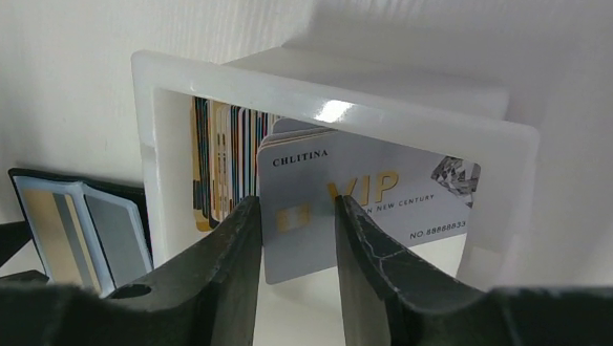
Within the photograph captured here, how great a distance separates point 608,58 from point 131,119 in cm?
23.7

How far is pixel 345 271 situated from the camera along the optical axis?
11.9cm

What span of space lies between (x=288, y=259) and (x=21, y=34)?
0.825 feet

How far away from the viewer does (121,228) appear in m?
0.296

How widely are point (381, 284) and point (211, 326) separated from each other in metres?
0.029

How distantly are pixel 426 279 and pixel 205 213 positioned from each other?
11.4 cm

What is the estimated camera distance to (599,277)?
179 mm

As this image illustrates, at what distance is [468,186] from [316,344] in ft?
0.496

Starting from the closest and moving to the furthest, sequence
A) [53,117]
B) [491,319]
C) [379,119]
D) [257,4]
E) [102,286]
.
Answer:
1. [491,319]
2. [379,119]
3. [257,4]
4. [53,117]
5. [102,286]

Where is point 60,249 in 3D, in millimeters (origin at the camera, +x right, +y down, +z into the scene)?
(-187, 57, 343)

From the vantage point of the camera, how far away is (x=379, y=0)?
6.89 inches

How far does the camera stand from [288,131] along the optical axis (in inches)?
5.51

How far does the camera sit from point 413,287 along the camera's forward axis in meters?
0.076

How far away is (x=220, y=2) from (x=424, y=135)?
5.23 inches

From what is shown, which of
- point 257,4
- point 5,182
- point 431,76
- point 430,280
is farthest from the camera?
point 5,182

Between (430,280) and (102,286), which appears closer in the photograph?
(430,280)

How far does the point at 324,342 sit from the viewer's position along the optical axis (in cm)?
26.8

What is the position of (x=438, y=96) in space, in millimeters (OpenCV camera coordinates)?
(47, -27, 160)

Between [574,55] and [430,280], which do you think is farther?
[574,55]

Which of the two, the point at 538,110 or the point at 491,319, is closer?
the point at 491,319

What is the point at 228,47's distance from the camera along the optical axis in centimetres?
21.6

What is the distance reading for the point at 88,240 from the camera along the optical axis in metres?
0.321

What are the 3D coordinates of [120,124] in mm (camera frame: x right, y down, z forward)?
(-114, -30, 276)
